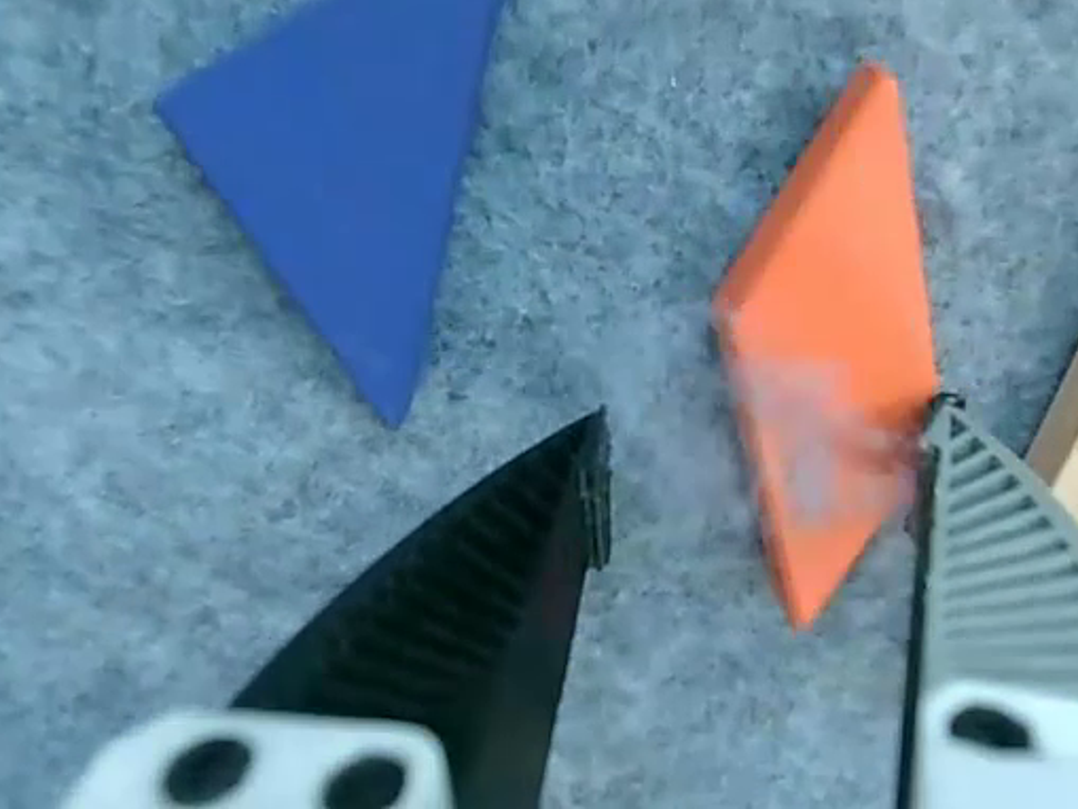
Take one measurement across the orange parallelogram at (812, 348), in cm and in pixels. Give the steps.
True span ≈ 2.5 cm
Endpoints: (725, 359), (931, 334)
Apparent span = √((931 - 725)² + (359 - 334)²) = 208 px
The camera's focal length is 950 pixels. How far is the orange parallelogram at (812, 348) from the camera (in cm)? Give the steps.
Depth = focal length · true span / apparent span = 950 · 2.5 / 208 = 11.4 cm
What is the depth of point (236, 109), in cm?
10.1
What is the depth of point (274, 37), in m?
0.099
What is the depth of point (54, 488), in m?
0.126
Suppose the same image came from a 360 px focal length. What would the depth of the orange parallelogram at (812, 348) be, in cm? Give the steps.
Depth = focal length · true span / apparent span = 360 · 2.5 / 208 = 4.3 cm
